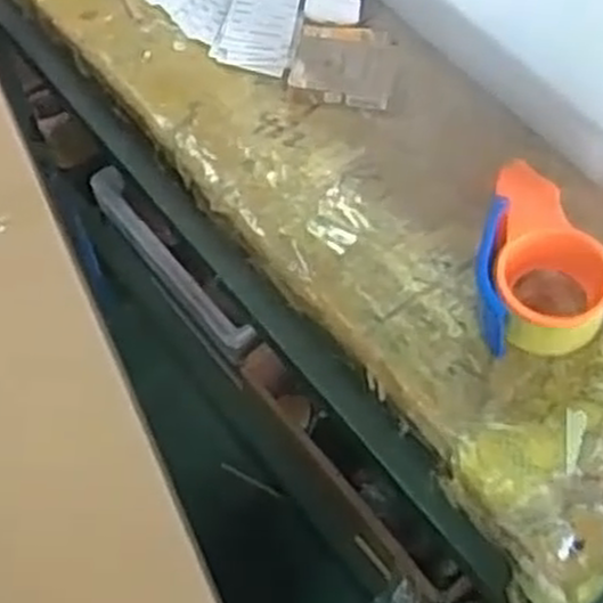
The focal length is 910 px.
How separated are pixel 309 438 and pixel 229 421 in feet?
0.53

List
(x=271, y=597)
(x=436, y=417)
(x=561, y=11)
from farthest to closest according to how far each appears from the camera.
(x=271, y=597) → (x=561, y=11) → (x=436, y=417)

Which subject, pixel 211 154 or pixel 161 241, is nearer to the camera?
pixel 211 154

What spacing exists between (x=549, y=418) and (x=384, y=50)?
353 mm

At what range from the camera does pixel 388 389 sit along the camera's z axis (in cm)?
65.9

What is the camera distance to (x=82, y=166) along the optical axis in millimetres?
1540

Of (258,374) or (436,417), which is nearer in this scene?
(436,417)

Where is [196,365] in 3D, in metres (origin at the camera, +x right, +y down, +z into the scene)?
(-0.172, 0.104, 1.492)

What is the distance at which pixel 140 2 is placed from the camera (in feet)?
2.74

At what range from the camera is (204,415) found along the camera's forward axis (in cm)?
149.1

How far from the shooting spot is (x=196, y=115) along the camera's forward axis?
0.76 metres

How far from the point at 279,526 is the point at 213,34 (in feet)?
2.75

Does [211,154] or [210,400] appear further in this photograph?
[210,400]

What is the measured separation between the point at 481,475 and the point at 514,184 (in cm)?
21.2

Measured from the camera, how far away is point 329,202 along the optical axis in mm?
730

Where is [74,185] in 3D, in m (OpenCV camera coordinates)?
(-0.395, -0.202, 1.570)

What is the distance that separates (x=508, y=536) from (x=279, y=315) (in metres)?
0.32

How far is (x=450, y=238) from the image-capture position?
712 millimetres

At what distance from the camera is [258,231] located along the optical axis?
71.8cm

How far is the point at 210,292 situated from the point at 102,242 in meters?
0.31

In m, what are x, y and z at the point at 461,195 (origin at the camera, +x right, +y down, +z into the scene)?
(0.129, -0.086, 0.732)

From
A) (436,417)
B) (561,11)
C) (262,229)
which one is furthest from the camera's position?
(561,11)

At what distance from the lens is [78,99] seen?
0.97 metres
